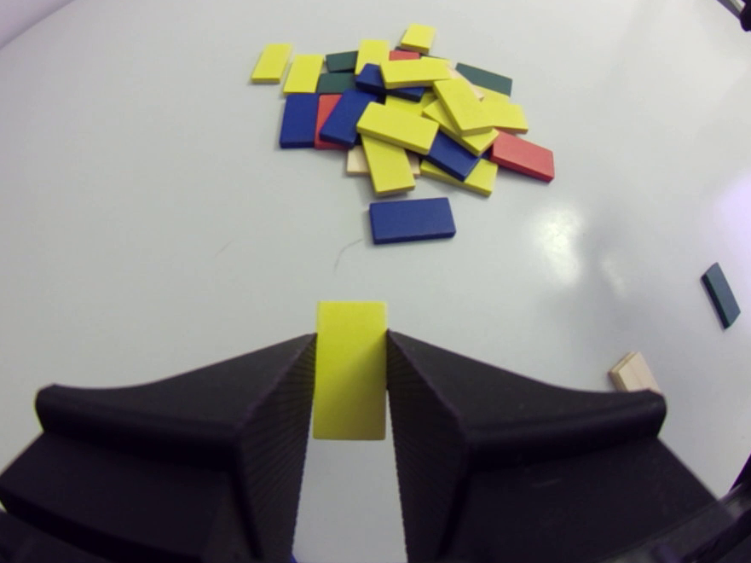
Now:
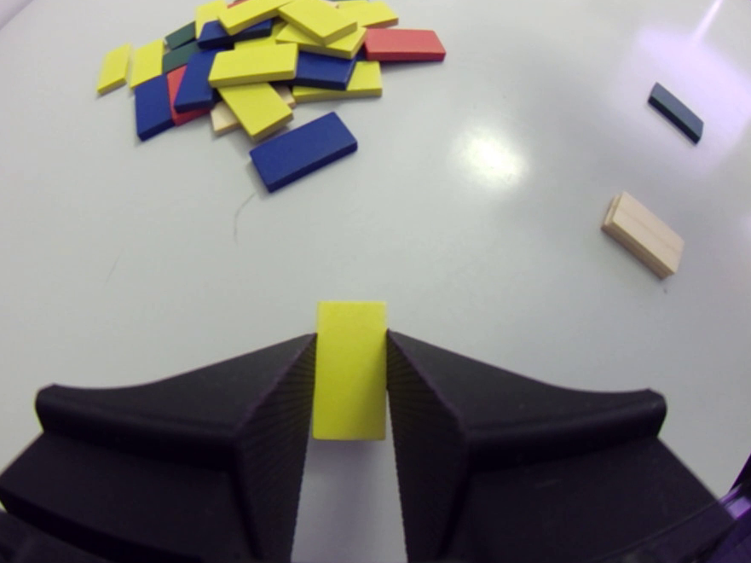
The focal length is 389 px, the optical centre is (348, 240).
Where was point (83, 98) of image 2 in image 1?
[235, 77]
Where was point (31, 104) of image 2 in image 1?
[180, 56]
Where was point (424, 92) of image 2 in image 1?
[523, 207]
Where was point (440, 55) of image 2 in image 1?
[548, 178]
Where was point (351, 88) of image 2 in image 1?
[468, 182]
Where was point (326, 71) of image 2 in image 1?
[454, 159]
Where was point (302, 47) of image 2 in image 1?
[441, 128]
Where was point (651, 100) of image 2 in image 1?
[704, 277]
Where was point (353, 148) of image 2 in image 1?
[451, 235]
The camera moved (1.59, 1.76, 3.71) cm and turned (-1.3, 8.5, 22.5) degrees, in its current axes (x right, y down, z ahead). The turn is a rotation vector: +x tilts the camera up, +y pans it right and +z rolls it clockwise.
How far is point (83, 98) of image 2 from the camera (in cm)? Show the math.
Match in image 1: (235, 77)
Lens distortion: too large to triangulate
Depth ≈ 19.9 cm
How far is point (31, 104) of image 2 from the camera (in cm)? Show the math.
Match in image 1: (180, 56)
Lens distortion: too large to triangulate
Depth ≈ 20.9 cm
